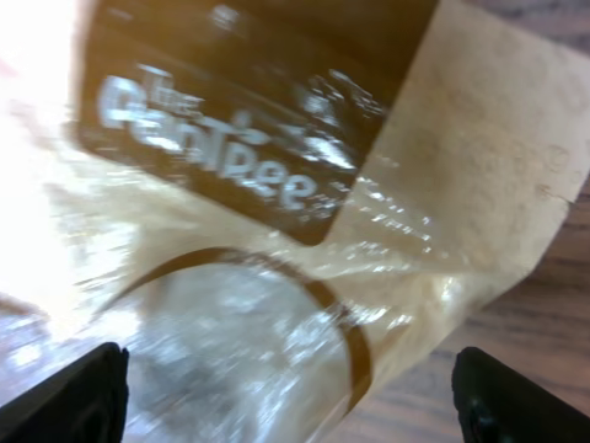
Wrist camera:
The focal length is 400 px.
Tell me the distance between the camera and the point at (x=91, y=105).
1: 4.3 inches 2: 9.5 inches

1: 4.3 inches

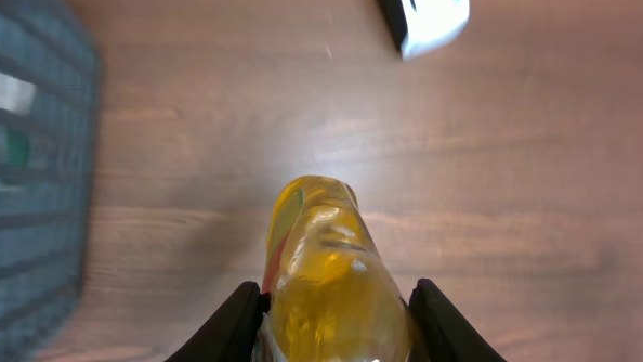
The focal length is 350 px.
Tell me the distance between the camera and the yellow bottle seen at (x=330, y=273).
1: 1.7 inches 2: 3.7 inches 3: 2.5 inches

2: 3.7 inches

